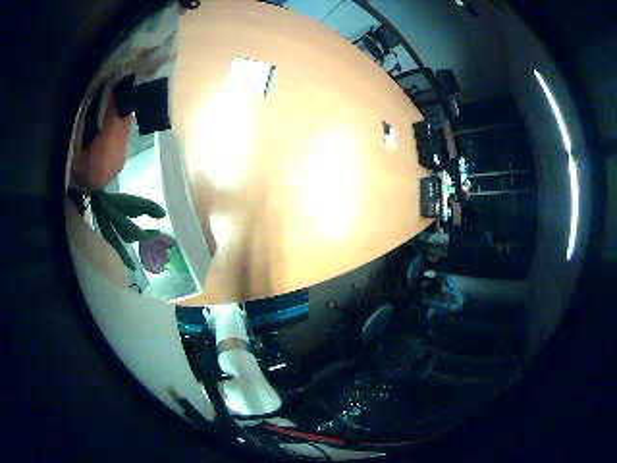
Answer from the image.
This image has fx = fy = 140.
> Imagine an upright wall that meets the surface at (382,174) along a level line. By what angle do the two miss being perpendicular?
around 0 degrees
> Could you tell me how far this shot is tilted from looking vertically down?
around 31 degrees
